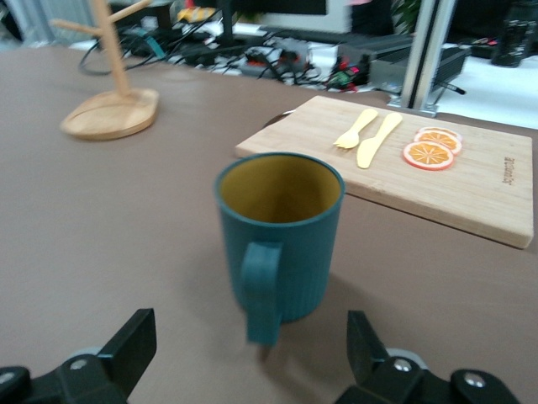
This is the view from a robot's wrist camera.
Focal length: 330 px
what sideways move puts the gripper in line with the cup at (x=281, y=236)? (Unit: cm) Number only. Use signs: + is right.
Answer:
1.6
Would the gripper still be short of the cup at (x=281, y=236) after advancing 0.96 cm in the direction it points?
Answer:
Yes.
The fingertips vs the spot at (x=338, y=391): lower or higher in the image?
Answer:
Higher.
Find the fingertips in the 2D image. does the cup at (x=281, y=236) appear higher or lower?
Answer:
Higher.
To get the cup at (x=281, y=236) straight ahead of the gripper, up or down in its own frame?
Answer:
up
